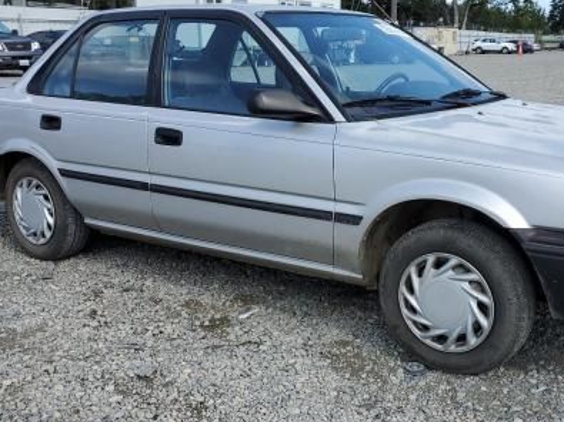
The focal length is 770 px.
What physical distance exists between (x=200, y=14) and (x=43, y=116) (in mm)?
1295

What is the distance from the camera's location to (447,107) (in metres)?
3.93

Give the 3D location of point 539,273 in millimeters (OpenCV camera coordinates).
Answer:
(1031, 249, 3038)

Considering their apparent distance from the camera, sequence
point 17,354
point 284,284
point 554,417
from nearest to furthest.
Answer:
point 554,417
point 17,354
point 284,284

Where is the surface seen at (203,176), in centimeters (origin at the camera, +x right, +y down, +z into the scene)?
(-41, -18, 408)

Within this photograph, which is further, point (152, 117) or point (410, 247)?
point (152, 117)

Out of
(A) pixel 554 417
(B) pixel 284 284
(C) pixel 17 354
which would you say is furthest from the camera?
(B) pixel 284 284

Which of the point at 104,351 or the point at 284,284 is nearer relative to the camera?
the point at 104,351

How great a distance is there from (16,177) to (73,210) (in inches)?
20.6

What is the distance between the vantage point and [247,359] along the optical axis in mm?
3644

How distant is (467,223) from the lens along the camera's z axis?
324cm

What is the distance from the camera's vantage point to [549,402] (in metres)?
3.13

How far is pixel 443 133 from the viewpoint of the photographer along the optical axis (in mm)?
3379

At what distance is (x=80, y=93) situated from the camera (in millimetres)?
4784

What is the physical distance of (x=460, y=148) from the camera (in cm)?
323

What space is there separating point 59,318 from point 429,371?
2024 mm

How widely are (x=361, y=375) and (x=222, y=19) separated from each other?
2026 millimetres

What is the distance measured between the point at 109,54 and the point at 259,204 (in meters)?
1.53

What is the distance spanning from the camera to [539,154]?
3.09 meters

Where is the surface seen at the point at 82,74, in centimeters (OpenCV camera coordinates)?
(-120, -82, 481)

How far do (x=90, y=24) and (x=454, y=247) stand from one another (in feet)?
9.25

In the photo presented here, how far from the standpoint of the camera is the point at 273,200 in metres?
3.79

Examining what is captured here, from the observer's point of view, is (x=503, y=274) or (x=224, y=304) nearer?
(x=503, y=274)
